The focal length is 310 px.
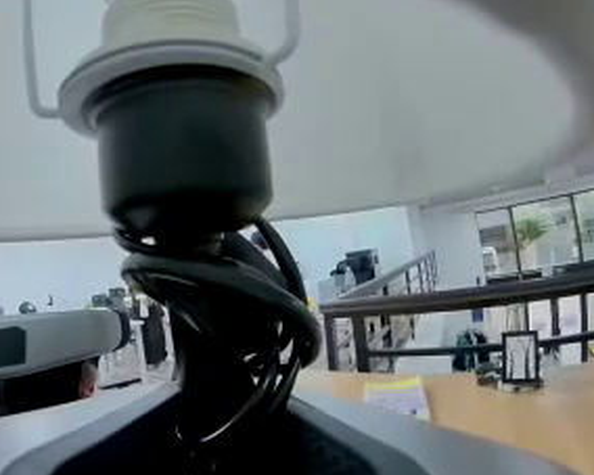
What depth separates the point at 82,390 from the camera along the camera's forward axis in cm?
15.8

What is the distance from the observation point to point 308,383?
1167mm

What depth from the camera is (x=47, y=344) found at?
124 mm

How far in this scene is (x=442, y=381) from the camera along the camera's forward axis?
40.27 inches
